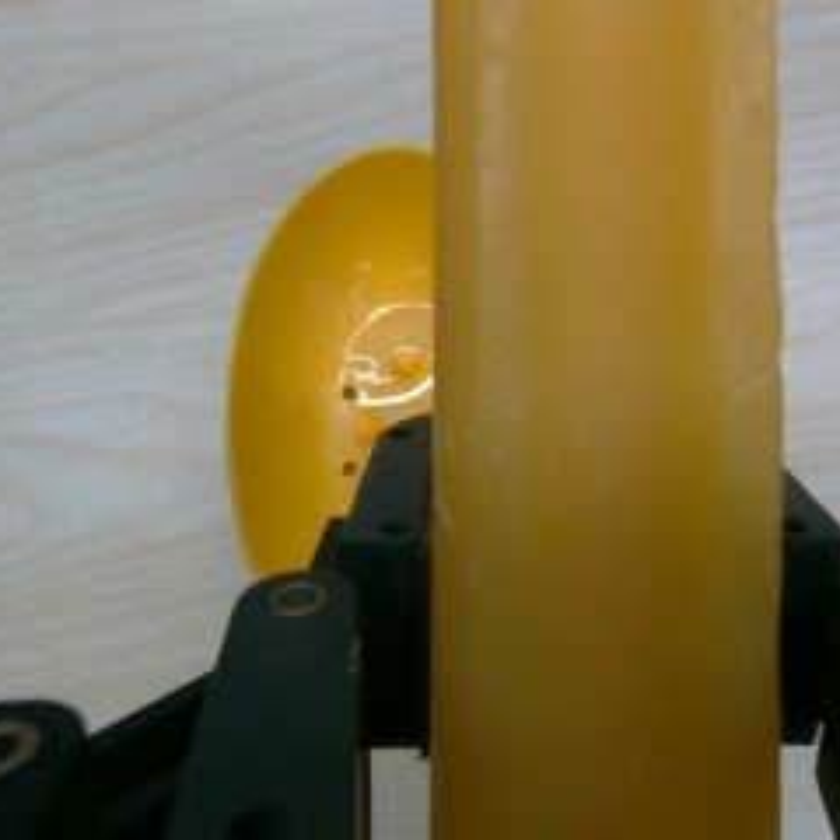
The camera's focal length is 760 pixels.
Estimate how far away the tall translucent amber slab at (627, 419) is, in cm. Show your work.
Actual size ≈ 3.1 cm
Edges: (435, 419), (778, 419)
Size in the image = 778 - 435 = 343 px
Depth = focal length · actual size / size in the image = 760 · 3.1 / 343 = 6.9 cm
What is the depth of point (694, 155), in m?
0.065
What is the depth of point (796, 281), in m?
0.243
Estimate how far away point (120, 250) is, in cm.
24.0
